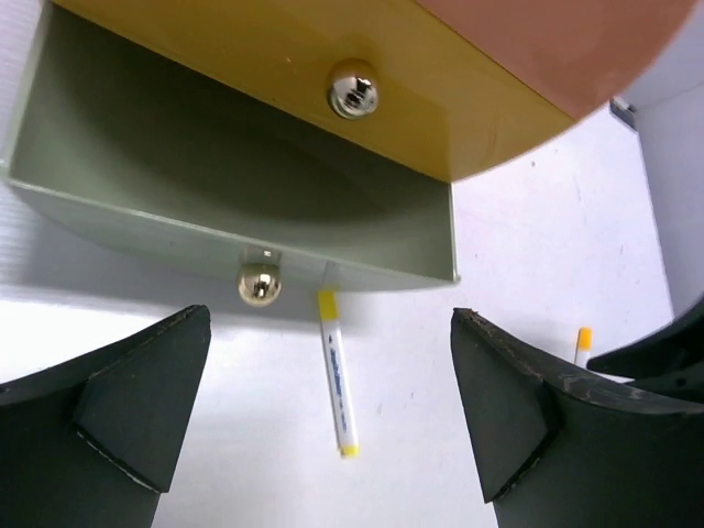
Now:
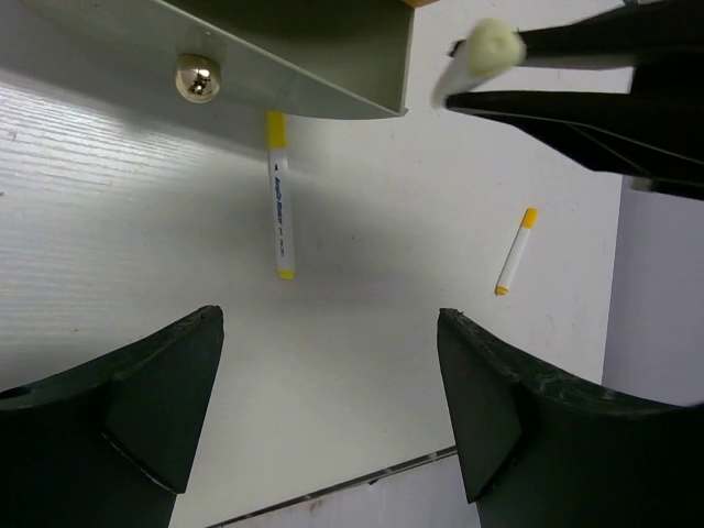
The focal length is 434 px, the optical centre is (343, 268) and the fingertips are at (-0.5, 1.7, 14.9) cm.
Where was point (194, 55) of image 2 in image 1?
[255, 264]
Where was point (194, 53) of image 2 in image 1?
[255, 262]
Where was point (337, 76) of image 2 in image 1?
[385, 258]
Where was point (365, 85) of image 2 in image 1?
[413, 260]
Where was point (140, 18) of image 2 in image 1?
[208, 244]
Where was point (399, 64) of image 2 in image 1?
[445, 233]
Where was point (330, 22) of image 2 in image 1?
[370, 204]
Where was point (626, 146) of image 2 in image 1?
out of view
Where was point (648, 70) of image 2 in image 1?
out of view
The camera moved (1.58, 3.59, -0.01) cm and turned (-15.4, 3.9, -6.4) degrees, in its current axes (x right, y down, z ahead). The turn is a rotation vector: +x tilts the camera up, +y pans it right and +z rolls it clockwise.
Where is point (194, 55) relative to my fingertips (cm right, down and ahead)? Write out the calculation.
Same point in image 1: (255, 264)
Lens distortion: small
Corrected for the turn = (255, 264) rotated by (15.4, -3.9, 6.4) degrees = (227, 131)
Parallax in y = 131 - 55 = 76 px
Pixels from centre = 131 - 268 = -137 px
Depth = (focal length · move down - pixels from centre · move ahead) / parallax = (434 · 3.59 - (-137) · (-0.01)) / 76 = (1558.06 - 1.37) / 76 = 1556.69 / 76 = 20.5 cm
Right of the camera ≈ -7.2 cm
Down from the camera ≈ -10.2 cm
Offset = (right, down, depth) - fingertips = (-7.2, -10.2, 20.5) - (-0.5, 1.7, 14.9) = (-6.7, -11.9, 5.6) cm
Is that point where the fingertips would close? no
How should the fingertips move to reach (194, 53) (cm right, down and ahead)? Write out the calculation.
Same point in image 1: (255, 262)
Lens distortion: small
Corrected for the turn = (255, 262) rotated by (15.4, -3.9, 6.4) degrees = (227, 129)
Parallax in y = 129 - 53 = 76 px
Pixels from centre = 129 - 268 = -139 px
Depth = (focal length · move down - pixels from centre · move ahead) / parallax = (434 · 3.59 - (-139) · (-0.01)) / 76 = (1558.06 - 1.39) / 76 = 1556.67 / 76 = 20.5 cm
Right of the camera ≈ -7.2 cm
Down from the camera ≈ -10.3 cm
Offset = (right, down, depth) - fingertips = (-7.2, -10.3, 20.5) - (-0.5, 1.7, 14.9) = (-6.7, -12.0, 5.6) cm
Is that point where the fingertips would close? no
